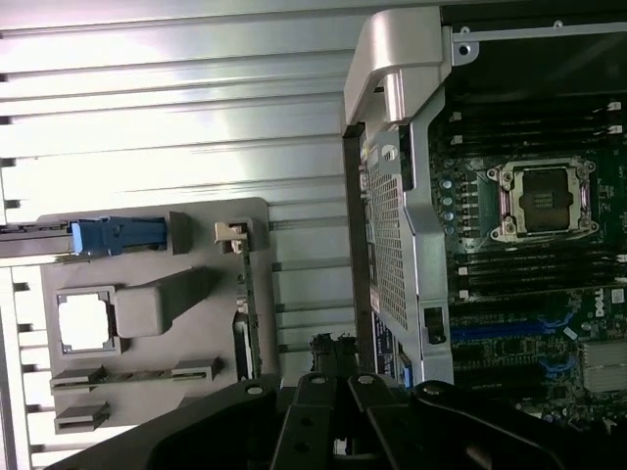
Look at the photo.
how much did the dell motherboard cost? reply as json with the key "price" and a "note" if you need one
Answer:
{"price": null, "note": "can't tell the price from a photo"}
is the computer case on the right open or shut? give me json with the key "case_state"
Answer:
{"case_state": "open"}
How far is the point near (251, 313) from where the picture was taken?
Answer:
~11.8in
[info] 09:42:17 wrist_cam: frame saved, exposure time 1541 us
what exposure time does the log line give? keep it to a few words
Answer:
1541 us
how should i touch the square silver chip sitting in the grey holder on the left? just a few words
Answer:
gently, by its edges only
